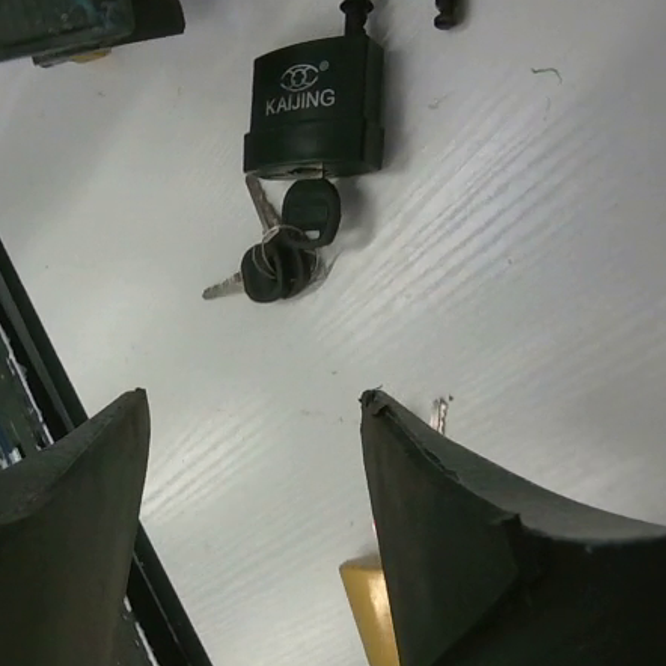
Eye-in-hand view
- the key seen at <311, 205> left/right of gripper: right
- the key seen at <311, 205> forward offset from the jaw tips along the gripper's pointing direction (centimetres): 10.6
